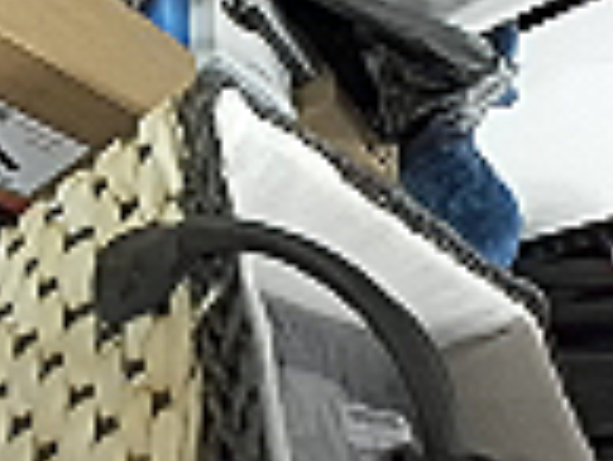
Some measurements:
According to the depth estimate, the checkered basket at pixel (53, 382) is 20.7 centimetres from the camera.
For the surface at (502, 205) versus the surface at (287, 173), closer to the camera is the surface at (287, 173).
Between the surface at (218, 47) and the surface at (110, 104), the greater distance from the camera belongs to the surface at (218, 47).
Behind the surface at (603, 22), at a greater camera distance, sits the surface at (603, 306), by 54.0 centimetres.
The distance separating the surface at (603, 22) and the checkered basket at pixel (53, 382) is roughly 96.6 centimetres.
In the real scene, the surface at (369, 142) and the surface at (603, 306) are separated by 110.2 centimetres, point to point.
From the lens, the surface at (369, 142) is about 62.0 centimetres away.
